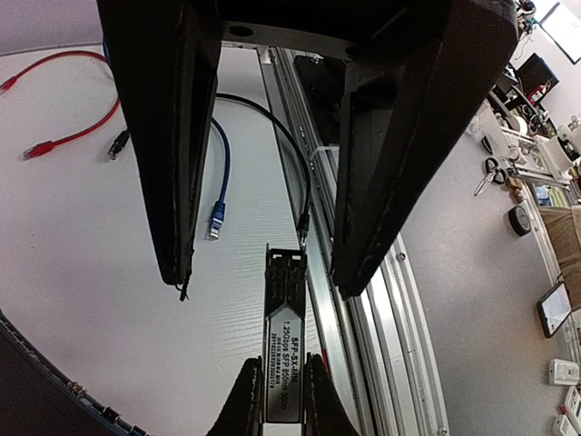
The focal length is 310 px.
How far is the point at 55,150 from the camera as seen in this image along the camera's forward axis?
318 mm

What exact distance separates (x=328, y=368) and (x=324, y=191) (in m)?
0.219

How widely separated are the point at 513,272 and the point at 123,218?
62.5 centimetres

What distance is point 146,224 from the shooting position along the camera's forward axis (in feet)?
1.042

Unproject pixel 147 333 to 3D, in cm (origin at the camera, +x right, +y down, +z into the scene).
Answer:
(-13.2, 11.8, 26.8)

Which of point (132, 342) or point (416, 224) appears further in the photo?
point (416, 224)

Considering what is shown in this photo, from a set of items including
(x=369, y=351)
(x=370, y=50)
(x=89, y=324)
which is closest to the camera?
(x=370, y=50)

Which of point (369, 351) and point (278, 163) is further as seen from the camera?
point (278, 163)

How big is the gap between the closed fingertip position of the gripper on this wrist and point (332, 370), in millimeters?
247

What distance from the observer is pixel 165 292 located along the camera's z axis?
29.3 cm

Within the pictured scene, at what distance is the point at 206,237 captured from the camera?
1.086ft

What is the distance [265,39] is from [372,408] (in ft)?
1.169

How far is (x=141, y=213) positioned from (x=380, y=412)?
0.352 metres

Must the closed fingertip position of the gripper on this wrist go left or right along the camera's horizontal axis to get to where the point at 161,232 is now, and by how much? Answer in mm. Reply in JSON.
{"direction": "left", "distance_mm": 27}

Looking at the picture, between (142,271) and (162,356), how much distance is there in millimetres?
90

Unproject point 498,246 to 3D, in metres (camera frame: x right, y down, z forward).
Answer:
(0.394, 0.061, 0.466)

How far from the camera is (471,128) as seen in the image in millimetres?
601

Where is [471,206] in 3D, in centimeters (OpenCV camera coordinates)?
(34.1, -1.1, 48.5)

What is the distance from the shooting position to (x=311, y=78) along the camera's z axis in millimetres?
474

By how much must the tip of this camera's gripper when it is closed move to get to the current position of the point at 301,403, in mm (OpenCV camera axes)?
(5, -4, -24)

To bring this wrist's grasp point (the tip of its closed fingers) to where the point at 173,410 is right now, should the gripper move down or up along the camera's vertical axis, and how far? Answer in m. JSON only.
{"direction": "down", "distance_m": 0.135}

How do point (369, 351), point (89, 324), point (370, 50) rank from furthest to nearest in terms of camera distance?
point (369, 351) > point (89, 324) > point (370, 50)

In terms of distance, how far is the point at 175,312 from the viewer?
0.286 m

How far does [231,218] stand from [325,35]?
28.5cm

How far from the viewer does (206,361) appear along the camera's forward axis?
0.898 feet

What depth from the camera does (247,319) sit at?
1.001 ft

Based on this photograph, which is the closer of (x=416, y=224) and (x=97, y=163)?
(x=97, y=163)
